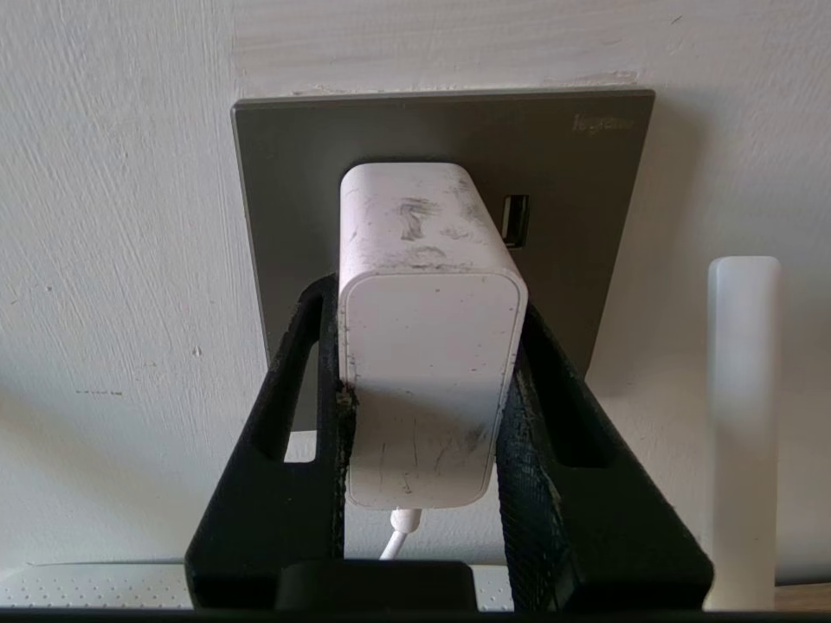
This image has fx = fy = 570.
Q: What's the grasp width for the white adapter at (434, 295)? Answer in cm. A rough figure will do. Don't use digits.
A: Three centimetres.
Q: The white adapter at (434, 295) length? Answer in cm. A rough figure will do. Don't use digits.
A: Seven centimetres.
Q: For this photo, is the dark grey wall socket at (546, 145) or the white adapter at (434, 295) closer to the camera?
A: The white adapter.
